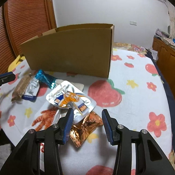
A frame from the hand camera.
Is the crinkled copper-orange foil bag seen at (x=85, y=128) or is the spot at (x=114, y=135) the farther one from the camera?
[A] the crinkled copper-orange foil bag seen at (x=85, y=128) [B] the spot at (x=114, y=135)
[A]
Figure out whether the spot at (x=89, y=126) or the spot at (x=84, y=27) is nearer the camera.
[A] the spot at (x=84, y=27) [B] the spot at (x=89, y=126)
[B]
Using depth, how far is the spot at (x=69, y=126) from the spot at (x=84, y=27)?
[A] 3.5 inches [B] 1.7 inches [C] 15.6 inches [D] 7.4 inches
[C]
